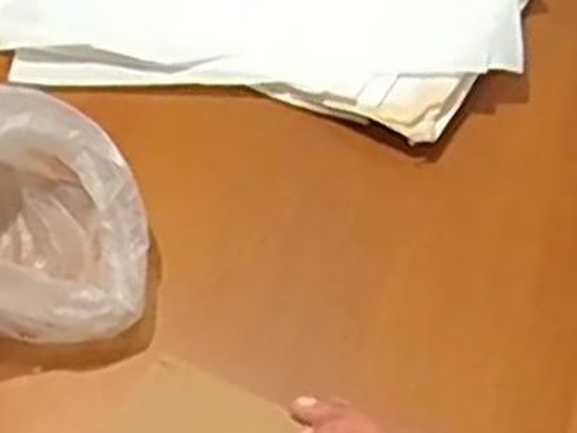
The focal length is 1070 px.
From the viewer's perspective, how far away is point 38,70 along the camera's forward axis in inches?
28.49

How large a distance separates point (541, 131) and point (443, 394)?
0.20 meters

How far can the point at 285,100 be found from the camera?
2.313ft

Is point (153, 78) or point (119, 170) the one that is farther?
point (153, 78)

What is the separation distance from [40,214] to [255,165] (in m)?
0.14

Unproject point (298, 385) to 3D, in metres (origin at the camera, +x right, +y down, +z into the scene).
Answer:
(0.005, 0.093, 0.594)

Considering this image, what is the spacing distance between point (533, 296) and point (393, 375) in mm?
99

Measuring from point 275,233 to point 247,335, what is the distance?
0.07 m

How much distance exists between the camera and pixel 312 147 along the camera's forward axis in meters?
0.68

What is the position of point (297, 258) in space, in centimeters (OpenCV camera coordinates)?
(0.5, 2.5, 63.9)

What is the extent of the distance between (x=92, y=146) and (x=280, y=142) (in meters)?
0.12

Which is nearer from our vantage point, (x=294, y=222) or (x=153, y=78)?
(x=294, y=222)

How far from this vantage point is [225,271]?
63.6cm

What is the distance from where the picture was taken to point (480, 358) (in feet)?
2.00

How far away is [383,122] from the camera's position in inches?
26.71

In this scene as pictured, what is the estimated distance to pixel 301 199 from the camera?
66.3 cm

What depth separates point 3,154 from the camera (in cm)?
65.1

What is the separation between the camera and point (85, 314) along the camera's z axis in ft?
1.92

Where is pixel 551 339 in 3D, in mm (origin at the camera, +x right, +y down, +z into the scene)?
(148, 69, 615)

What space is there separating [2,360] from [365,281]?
217 millimetres
